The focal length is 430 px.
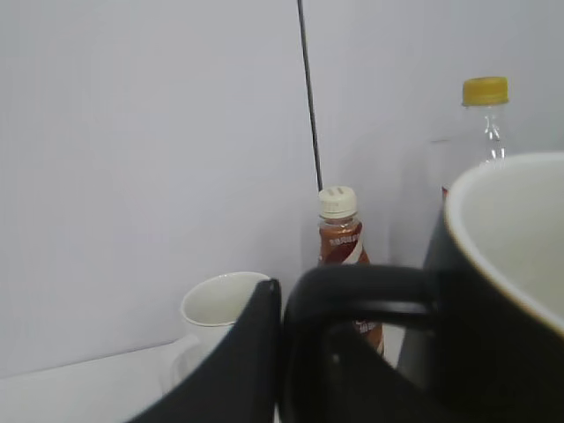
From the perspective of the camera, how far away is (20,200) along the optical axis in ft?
1.29

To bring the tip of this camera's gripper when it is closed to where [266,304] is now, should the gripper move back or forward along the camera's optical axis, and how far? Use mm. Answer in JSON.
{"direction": "back", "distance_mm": 20}

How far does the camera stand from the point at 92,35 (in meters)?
0.36

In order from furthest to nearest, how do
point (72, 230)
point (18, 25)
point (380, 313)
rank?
point (72, 230), point (18, 25), point (380, 313)

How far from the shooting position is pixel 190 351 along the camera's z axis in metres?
0.34

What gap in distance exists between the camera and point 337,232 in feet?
1.16

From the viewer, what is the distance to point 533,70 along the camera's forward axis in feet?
1.46

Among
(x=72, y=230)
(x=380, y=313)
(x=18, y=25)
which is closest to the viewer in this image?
(x=380, y=313)

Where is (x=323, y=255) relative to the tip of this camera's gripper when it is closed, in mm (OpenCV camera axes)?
(33, 18, 247)

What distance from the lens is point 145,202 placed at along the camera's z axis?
41.5 centimetres

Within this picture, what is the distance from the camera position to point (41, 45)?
360 mm

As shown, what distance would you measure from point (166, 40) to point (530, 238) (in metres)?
0.34

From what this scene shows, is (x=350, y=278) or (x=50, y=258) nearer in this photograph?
(x=350, y=278)

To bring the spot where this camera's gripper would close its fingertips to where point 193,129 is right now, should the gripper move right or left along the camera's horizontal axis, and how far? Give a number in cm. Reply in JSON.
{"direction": "left", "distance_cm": 8.4}

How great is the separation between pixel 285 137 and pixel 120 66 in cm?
15.9

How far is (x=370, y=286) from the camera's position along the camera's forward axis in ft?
0.29

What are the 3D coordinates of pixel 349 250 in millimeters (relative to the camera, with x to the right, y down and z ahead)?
(55, 44, 355)

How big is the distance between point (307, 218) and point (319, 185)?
0.120ft

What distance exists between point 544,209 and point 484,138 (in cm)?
22.4

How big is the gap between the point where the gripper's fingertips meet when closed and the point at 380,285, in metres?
0.04

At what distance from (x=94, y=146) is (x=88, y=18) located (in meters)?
0.11

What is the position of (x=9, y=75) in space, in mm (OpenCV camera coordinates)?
(-225, -101, 361)

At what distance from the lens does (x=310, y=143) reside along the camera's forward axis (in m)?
0.42

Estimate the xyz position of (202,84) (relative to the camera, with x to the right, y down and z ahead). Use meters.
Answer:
(-0.072, -0.101, 0.391)

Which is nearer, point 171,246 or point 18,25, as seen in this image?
point 18,25

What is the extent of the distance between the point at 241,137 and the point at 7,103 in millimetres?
198

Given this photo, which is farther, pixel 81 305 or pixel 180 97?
pixel 81 305
